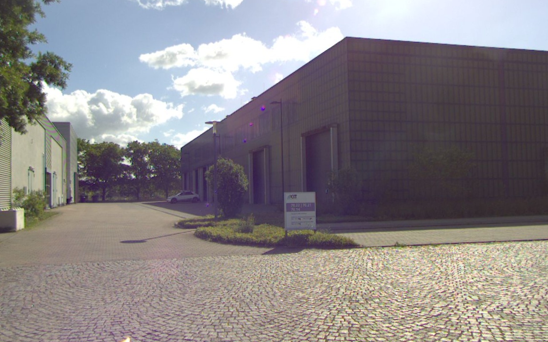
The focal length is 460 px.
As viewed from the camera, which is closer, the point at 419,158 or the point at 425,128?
the point at 419,158

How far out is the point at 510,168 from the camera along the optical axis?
3305 centimetres

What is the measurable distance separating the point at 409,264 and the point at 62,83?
10.8 metres

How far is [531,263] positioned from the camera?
9130 mm

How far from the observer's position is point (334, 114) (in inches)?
1203

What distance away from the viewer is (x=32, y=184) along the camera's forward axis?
34175 mm

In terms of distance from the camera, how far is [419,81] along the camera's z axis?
3094 centimetres

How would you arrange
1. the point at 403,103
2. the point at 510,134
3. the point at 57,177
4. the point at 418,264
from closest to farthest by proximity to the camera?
the point at 418,264, the point at 403,103, the point at 510,134, the point at 57,177

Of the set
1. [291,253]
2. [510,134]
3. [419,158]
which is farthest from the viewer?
[510,134]

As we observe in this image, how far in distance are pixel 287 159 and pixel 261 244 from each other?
87.5 ft

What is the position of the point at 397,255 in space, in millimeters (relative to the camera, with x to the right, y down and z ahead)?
(2574, 1713, 10125)

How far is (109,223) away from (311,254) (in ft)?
39.6

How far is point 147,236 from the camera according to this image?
14.1 m

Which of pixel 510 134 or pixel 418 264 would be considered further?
pixel 510 134

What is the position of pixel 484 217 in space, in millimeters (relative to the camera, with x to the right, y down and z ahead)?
(8470, 1809, 19903)

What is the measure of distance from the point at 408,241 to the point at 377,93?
18543 mm

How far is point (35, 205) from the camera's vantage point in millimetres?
23407

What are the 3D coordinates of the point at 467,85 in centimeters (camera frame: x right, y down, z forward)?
(1262, -538, 3215)

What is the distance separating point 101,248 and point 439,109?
25594 mm

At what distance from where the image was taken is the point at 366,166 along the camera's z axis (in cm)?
2932

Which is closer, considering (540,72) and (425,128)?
(425,128)

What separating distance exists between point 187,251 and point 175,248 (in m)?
0.64

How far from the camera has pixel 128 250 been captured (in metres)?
10.9
